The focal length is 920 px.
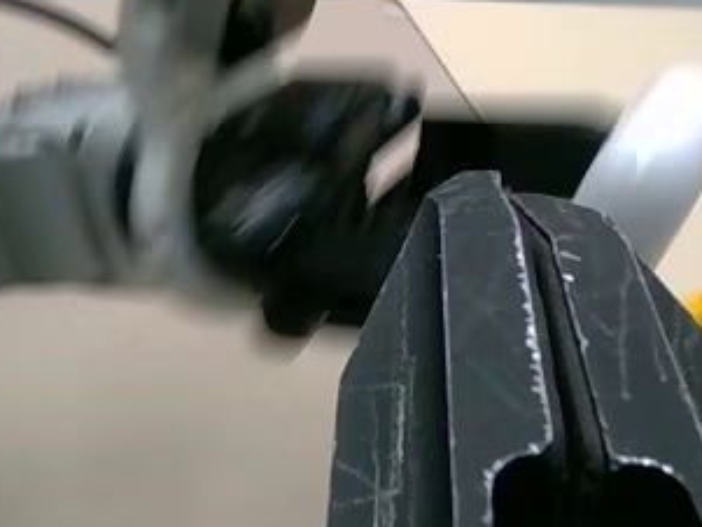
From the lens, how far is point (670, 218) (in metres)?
0.161

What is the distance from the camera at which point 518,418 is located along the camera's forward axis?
0.061 m

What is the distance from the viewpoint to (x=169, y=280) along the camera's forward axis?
271 millimetres

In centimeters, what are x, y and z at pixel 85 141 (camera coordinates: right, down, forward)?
(-7.3, -3.4, 26.0)

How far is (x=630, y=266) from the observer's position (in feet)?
0.237

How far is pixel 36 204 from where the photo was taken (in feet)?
0.888

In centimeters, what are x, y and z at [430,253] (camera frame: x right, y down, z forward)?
(0.7, -0.1, 7.6)

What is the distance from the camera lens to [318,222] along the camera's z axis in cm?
24.1

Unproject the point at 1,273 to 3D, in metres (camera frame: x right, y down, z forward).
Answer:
(-0.103, 0.002, 0.286)

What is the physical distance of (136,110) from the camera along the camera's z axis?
241mm

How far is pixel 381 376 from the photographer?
0.067 metres

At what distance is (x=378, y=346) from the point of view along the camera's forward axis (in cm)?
7.0
